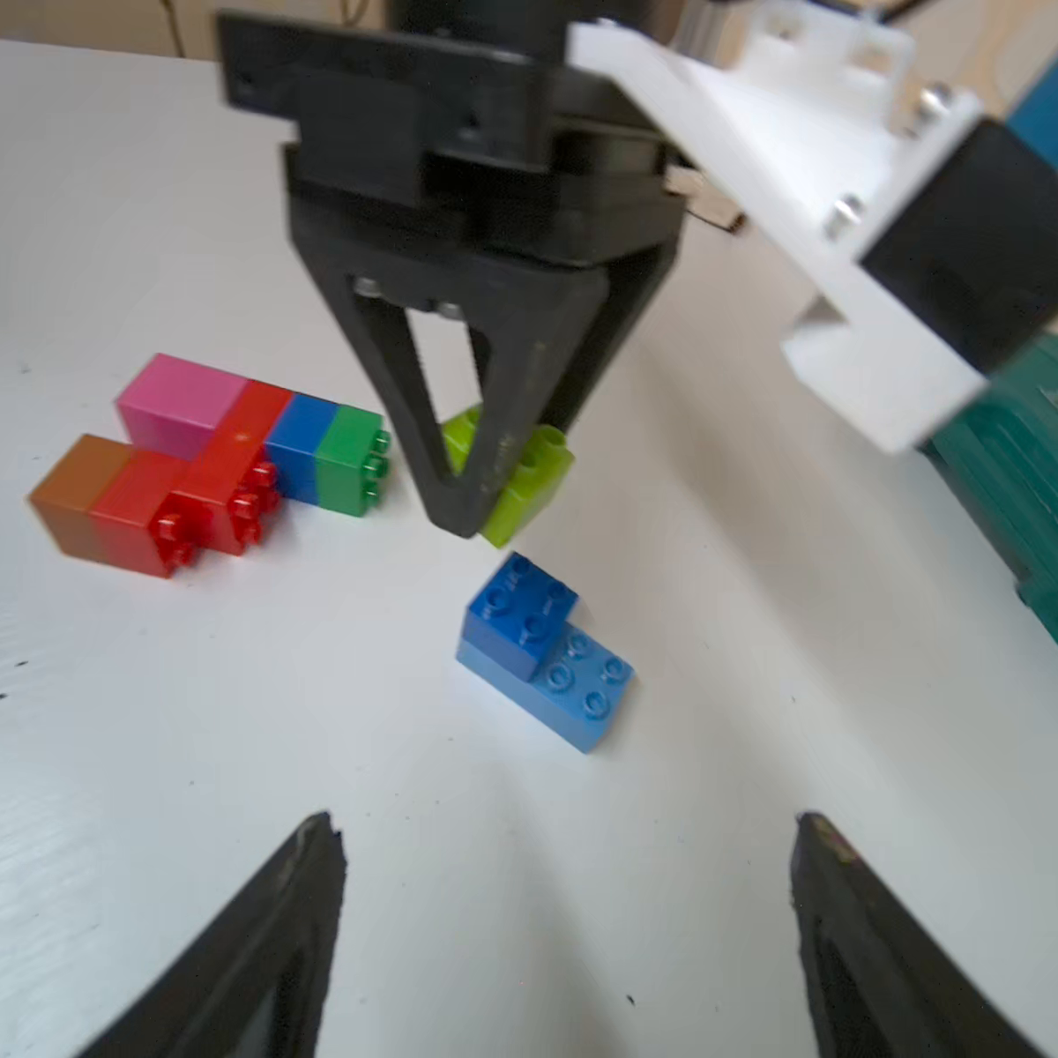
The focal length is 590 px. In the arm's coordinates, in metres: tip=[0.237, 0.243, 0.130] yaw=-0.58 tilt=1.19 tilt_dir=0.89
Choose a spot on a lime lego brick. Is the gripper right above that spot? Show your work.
Lime lego brick: at (526, 486)
Where the gripper would land: (467, 960)
Gap right in the picture ≈ -0.007 m, after correcting for the viewing angle (in raw pixels, the point is right of the landing spot)
Gap up in the picture ≈ 0.093 m
Picture right, in the arm's axes = (cos(yaw), sin(yaw)) = (cos(-0.58), sin(-0.58)) = (0.836, -0.548)
Picture up, in the arm's axes = (-sin(yaw), cos(yaw)) = (0.548, 0.836)
Move = gap right × picture right + gap up × picture up = -0.007 × (0.836, -0.548) + 0.093 × (0.548, 0.836) = (0.045, 0.082) m
Goal = tip + move = (0.237, 0.243) + (0.045, 0.082) = (0.282, 0.325) m
Length of the move = √(0.045² + 0.082²) = 0.094 m
Lined up (within 0.02 m)? 0.094 ≥ 0.02, so no
